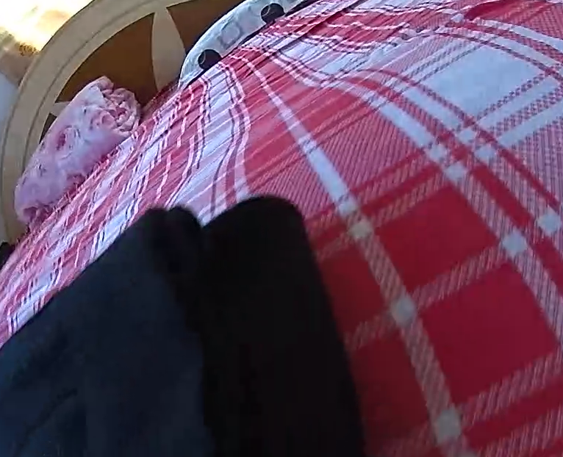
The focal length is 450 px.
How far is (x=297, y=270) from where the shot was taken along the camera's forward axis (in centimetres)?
13.8

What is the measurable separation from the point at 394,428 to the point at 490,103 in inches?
5.22

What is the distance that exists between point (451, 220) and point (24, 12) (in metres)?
2.076

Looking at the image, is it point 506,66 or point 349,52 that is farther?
point 349,52

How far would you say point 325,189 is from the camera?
0.187 metres

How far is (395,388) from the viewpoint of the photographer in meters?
0.116

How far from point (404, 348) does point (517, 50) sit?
159 millimetres

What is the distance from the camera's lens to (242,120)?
21.21 inches

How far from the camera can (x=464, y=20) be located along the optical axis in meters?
0.248

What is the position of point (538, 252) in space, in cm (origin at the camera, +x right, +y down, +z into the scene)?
(7.4, 0.2, 11.6)

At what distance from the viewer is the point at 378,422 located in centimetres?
11.2

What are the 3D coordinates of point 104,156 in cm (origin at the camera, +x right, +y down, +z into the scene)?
(-54.2, -24.7, 135.1)

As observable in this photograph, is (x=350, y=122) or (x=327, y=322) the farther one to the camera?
(x=350, y=122)

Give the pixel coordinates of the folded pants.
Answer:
(173, 426)

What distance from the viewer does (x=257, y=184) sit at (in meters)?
0.233

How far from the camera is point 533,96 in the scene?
0.157 m

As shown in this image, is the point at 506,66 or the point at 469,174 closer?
the point at 469,174

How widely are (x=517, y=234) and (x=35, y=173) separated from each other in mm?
1577
